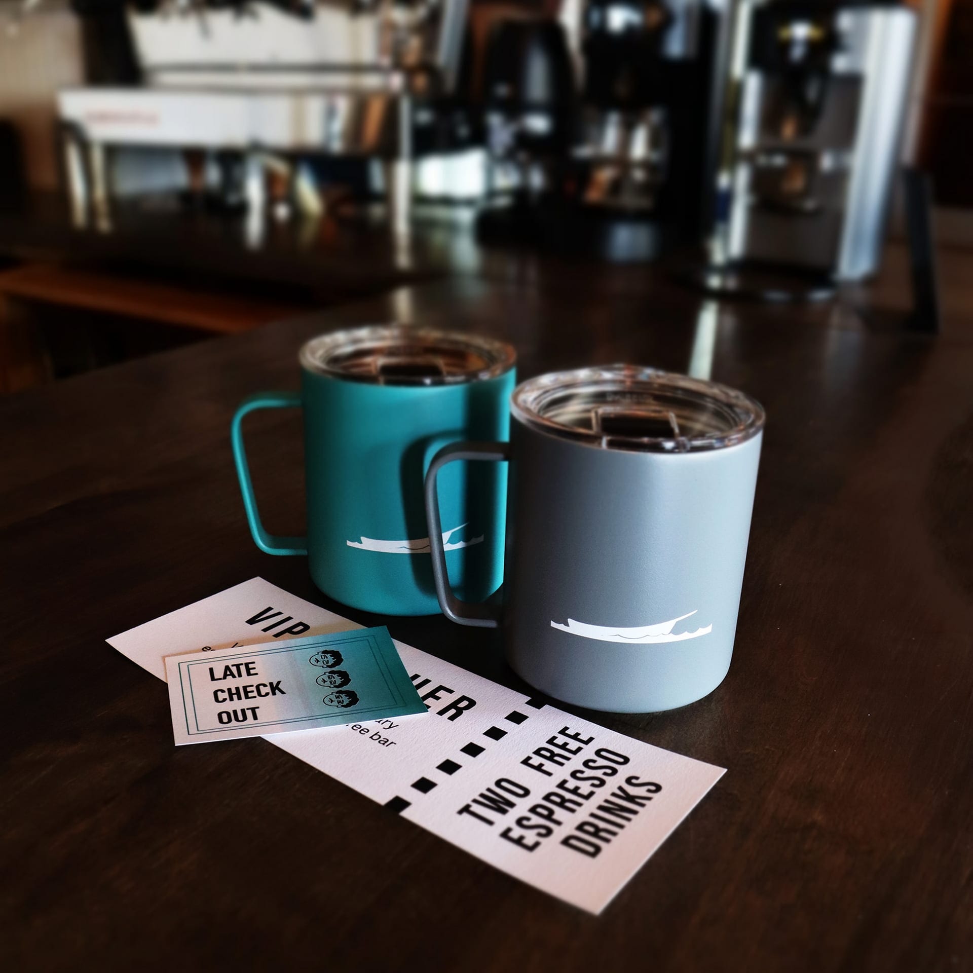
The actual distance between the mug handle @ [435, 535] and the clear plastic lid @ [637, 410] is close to 9 cm.
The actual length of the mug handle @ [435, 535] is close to 7 cm.
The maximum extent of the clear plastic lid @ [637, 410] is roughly 9 cm.
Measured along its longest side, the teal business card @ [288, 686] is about 9 cm.
